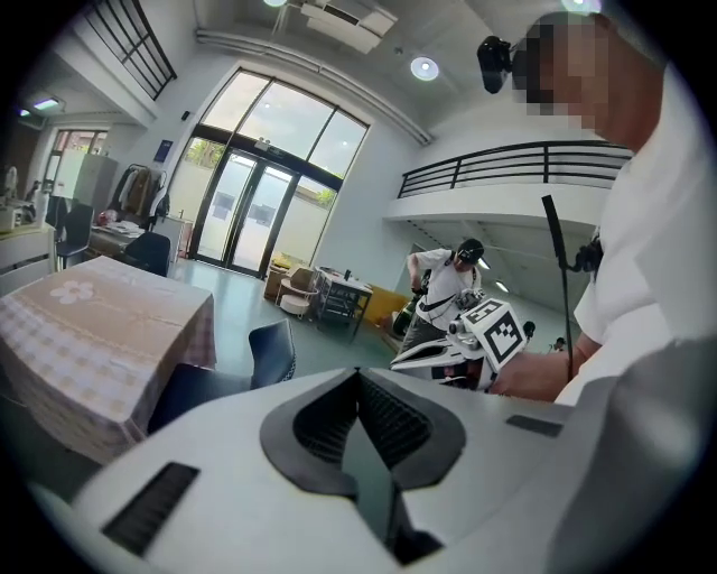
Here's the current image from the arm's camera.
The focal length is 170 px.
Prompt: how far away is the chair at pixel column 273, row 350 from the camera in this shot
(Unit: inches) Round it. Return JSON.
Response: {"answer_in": 21}

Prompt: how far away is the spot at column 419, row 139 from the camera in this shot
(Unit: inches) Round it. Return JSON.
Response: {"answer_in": 133}

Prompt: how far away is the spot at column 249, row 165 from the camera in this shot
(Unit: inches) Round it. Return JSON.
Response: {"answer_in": 107}

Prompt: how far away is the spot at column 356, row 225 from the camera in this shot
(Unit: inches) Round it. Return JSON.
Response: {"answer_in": 148}

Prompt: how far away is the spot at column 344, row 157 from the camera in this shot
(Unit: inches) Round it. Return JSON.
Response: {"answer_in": 133}

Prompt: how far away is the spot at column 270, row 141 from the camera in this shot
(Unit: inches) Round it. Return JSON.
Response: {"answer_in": 106}

